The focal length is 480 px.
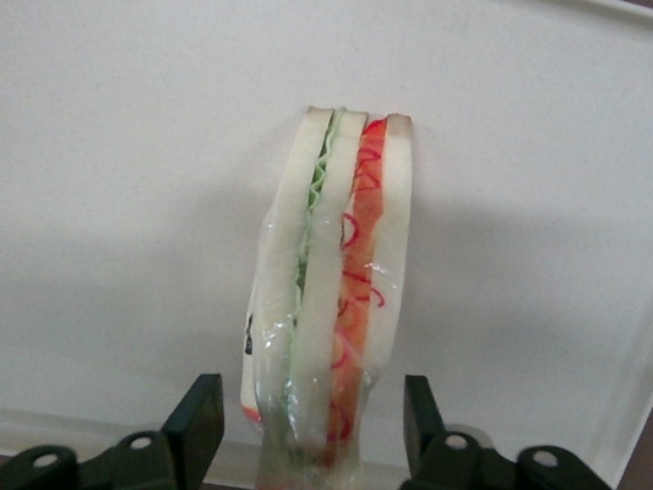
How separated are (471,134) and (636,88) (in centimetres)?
7.7

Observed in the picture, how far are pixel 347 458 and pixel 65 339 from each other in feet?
0.533

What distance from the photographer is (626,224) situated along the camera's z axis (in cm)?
22.3

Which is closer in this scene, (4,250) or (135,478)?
(135,478)

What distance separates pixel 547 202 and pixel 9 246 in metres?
0.253

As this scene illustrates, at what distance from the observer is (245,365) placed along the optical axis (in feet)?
0.541

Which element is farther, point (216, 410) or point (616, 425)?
point (616, 425)

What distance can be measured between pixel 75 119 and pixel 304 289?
0.135 m

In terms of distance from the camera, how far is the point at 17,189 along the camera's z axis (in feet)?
0.721

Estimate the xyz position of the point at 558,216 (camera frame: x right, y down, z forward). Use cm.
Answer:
(11.1, -1.4, 22.2)

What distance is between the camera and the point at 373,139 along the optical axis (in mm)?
193

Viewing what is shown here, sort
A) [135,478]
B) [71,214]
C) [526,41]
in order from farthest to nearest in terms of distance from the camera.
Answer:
1. [71,214]
2. [526,41]
3. [135,478]

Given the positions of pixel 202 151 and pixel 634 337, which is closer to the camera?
pixel 202 151

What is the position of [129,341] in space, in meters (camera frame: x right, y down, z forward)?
(-0.098, 0.048, 0.241)

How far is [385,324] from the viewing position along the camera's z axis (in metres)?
0.156

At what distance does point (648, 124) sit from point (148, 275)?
0.244 meters

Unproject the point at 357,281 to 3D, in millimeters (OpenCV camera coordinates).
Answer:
(10, 12, 159)

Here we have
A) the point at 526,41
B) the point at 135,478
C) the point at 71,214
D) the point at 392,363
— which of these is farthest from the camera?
the point at 392,363

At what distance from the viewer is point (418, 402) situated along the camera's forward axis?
0.133 metres

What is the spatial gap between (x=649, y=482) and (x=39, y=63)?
1.250 ft

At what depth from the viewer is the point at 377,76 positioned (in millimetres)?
205

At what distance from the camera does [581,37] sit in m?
0.199

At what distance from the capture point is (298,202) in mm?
174
